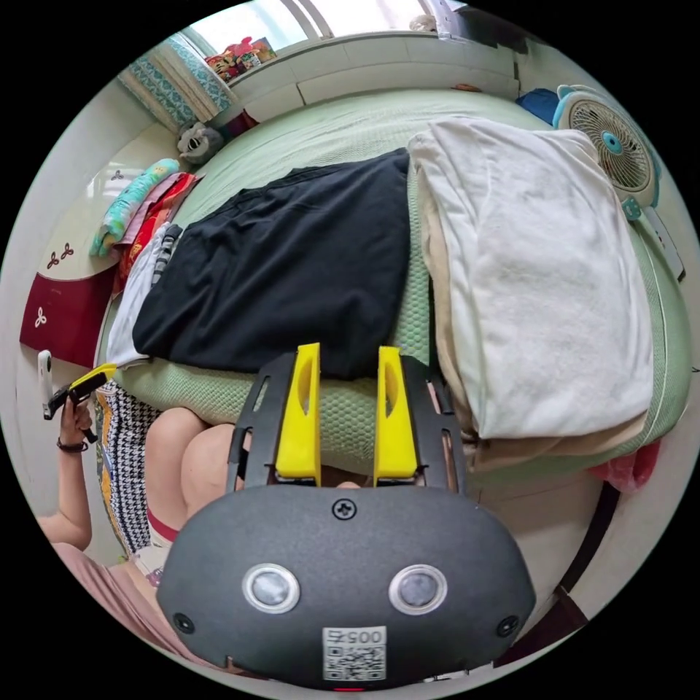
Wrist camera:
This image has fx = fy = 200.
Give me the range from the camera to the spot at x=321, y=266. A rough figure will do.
About 23 centimetres
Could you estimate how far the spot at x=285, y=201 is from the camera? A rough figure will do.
About 29 centimetres
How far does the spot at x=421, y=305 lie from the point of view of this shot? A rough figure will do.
About 19 centimetres
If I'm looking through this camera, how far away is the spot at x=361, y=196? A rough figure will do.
About 24 centimetres
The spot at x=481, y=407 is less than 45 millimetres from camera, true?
No
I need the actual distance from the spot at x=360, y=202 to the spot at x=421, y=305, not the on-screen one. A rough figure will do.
About 18 centimetres
